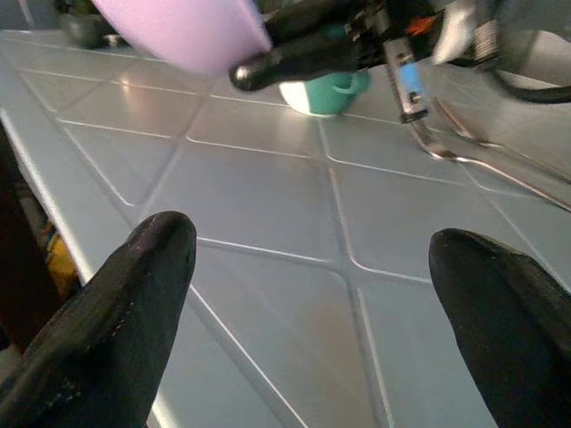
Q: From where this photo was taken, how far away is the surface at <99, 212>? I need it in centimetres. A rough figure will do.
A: about 18 centimetres
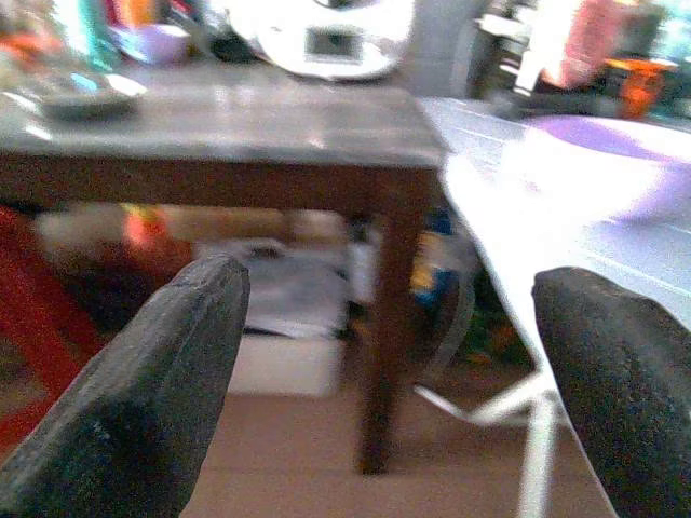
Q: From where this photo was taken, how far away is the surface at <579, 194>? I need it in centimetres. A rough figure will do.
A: about 33 centimetres
